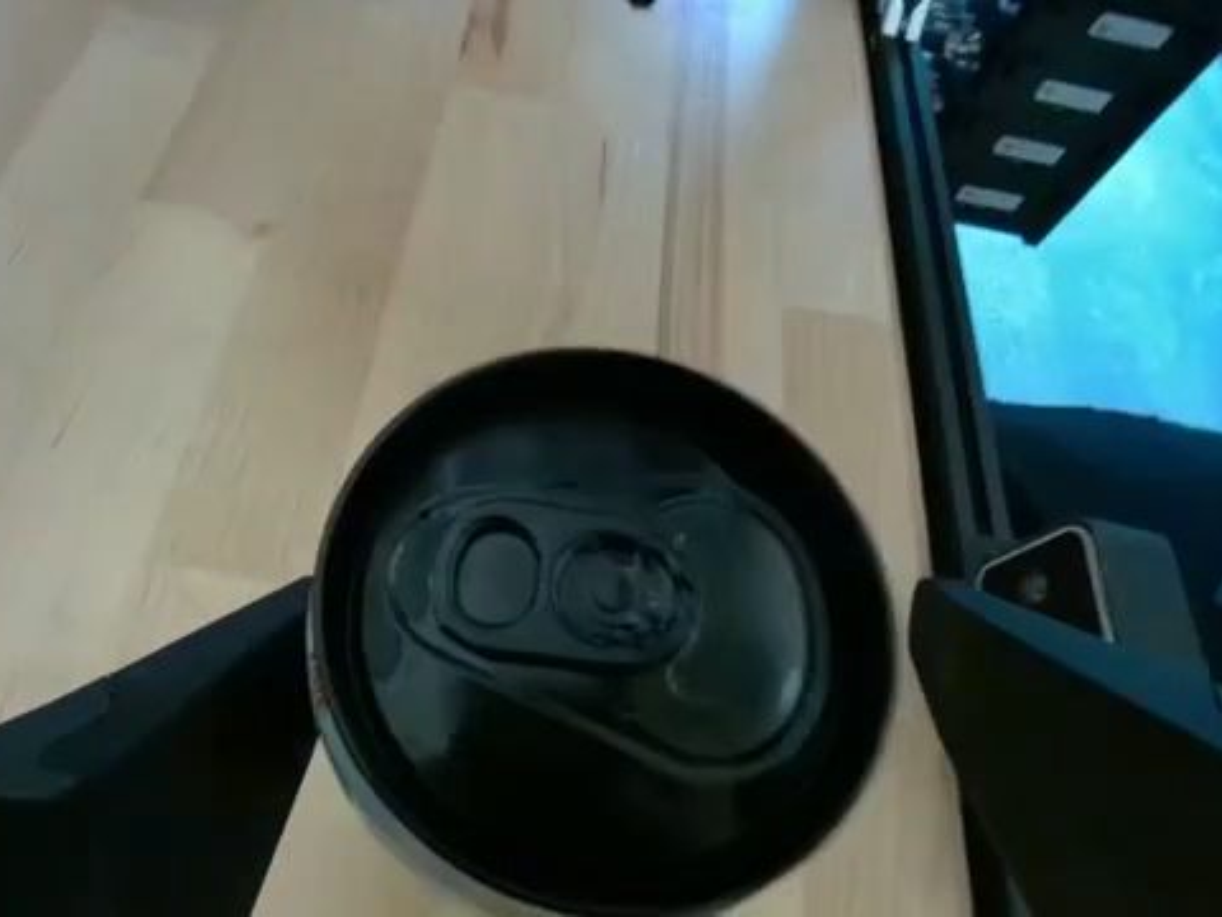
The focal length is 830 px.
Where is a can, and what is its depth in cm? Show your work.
Position in the image: (599, 666)
Edge pixels: (314, 632), (889, 632)
Span in the image = 889 − 314 = 575 px
Actual span ≈ 5.3 cm
Depth = focal length × actual span / span in the image = 830 × 5.3 / 575 = 7.7 cm
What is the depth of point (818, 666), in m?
0.077
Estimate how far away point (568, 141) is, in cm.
33.4
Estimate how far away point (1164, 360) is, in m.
1.461
